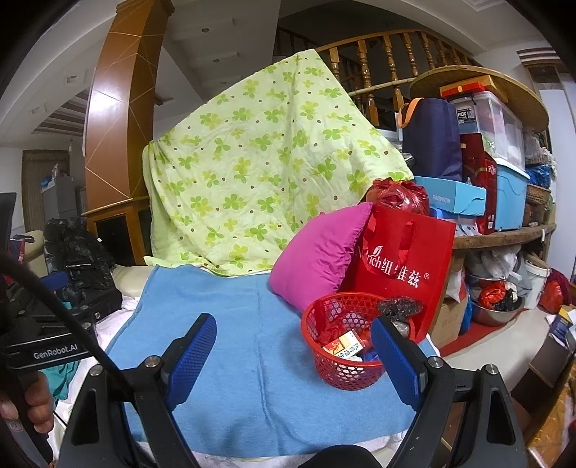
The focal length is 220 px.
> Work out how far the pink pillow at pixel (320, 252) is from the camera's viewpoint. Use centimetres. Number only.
65.0
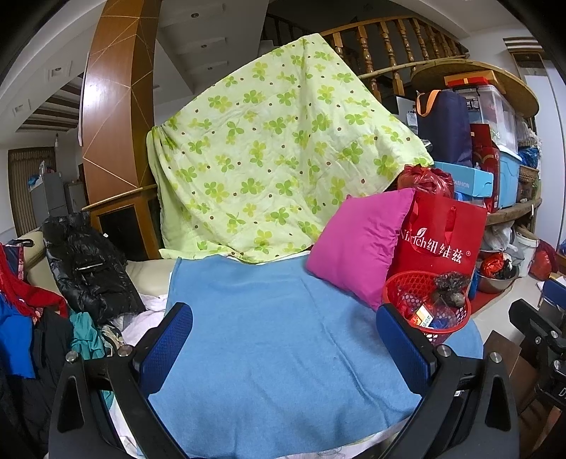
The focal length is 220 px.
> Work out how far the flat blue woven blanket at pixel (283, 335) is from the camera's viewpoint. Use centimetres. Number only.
55.6
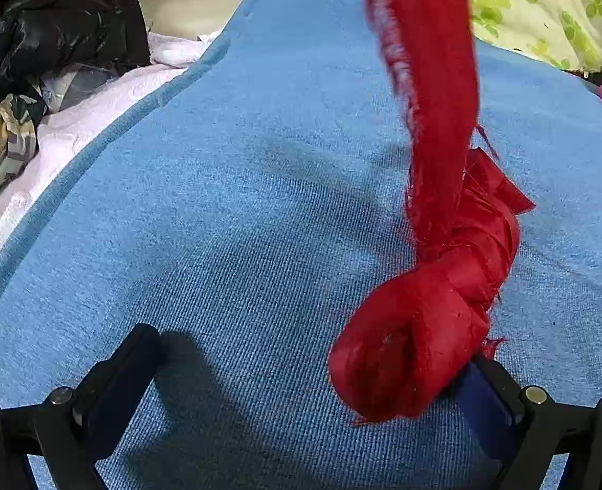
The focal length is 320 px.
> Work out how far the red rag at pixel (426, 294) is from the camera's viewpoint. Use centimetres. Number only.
8.2
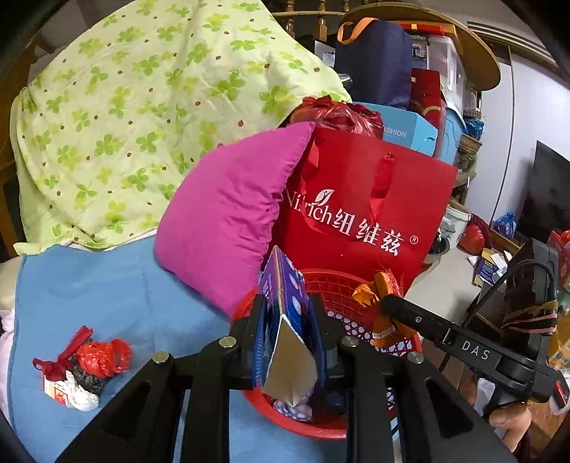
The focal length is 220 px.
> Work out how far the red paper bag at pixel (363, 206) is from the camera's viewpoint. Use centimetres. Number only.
33.4
